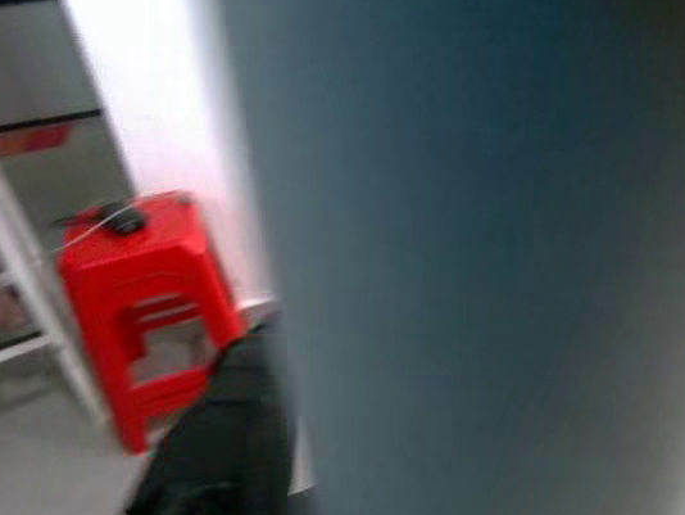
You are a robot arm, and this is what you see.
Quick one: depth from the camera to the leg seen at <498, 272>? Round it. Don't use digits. Five centimetres
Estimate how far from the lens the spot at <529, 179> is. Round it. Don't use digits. Four centimetres
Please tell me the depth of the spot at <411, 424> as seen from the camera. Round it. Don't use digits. Six centimetres
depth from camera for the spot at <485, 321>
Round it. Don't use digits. Five centimetres
